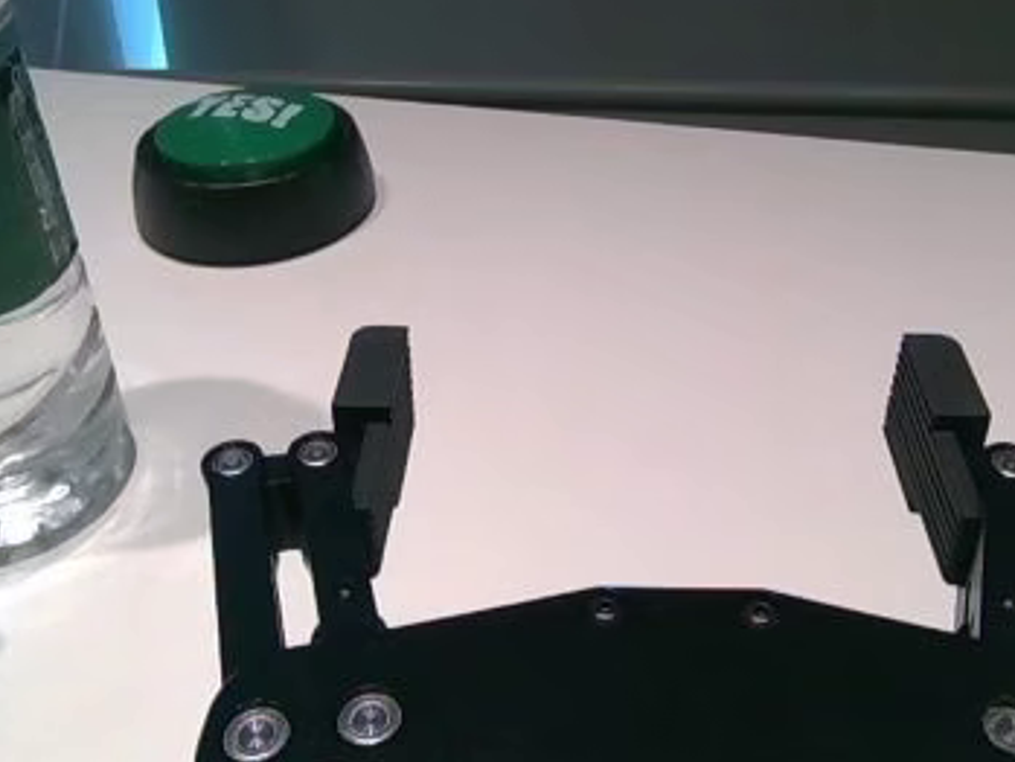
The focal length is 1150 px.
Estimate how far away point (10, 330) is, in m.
0.263
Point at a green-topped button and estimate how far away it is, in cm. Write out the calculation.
Pixel: (251, 173)
Endpoints: (135, 175), (370, 175)
Apparent span = 370 − 135 = 235 px
Actual span ≈ 8.1 cm
Depth = focal length × actual span / apparent span = 1150 × 8.1 / 235 = 39.6 cm
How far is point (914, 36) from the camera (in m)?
0.915
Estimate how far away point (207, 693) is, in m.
0.248
